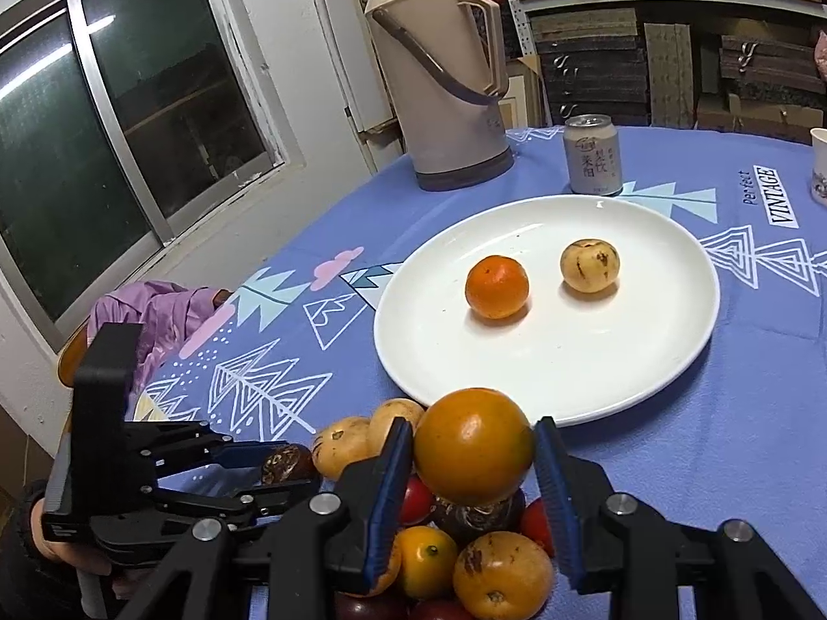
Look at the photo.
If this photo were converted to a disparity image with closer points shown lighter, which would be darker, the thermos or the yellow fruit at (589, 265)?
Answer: the thermos
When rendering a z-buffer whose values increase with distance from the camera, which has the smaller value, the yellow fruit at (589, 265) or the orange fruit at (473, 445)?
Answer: the orange fruit
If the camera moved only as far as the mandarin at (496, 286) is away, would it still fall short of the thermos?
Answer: yes
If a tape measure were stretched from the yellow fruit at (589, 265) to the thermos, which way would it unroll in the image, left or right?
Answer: left
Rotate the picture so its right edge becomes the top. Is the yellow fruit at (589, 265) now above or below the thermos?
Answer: above
